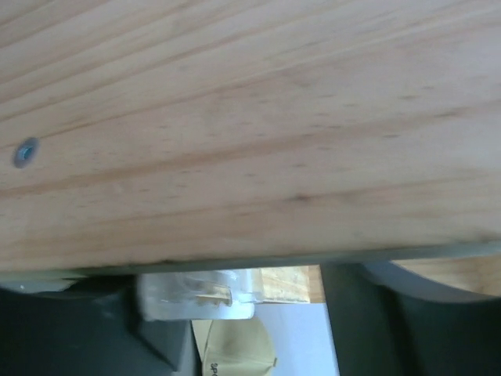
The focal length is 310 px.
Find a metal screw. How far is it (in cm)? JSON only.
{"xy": [27, 151], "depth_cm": 8.8}
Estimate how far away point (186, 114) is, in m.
0.071
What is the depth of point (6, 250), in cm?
7.7
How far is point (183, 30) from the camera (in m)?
0.081
